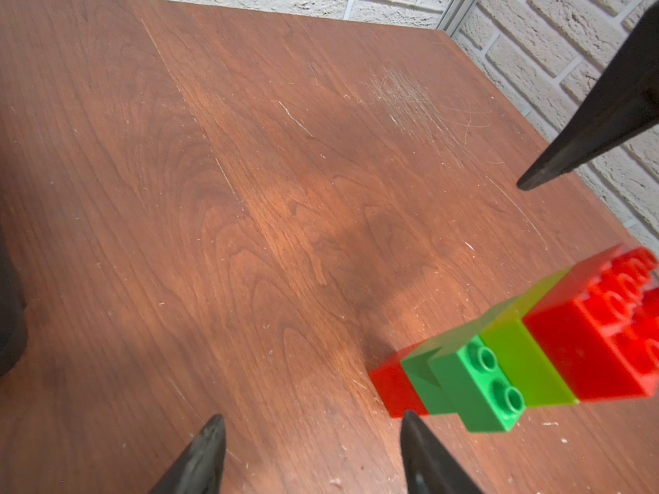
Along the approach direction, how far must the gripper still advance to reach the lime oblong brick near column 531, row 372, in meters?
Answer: Ignoring sideways offset, the lime oblong brick near column 531, row 372 is ahead of the fingertips along the gripper's axis by 0.015 m.
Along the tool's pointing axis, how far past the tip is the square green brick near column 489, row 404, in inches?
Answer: Moving straight along its axis, the tool tip reaches the level of the square green brick near column 489, row 404 after 0.4 in.
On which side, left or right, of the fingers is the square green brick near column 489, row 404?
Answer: With the gripper as reference, the square green brick near column 489, row 404 sits to the right.
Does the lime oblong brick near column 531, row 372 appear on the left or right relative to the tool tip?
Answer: Horizontally, the lime oblong brick near column 531, row 372 is offset from the gripper to the right.
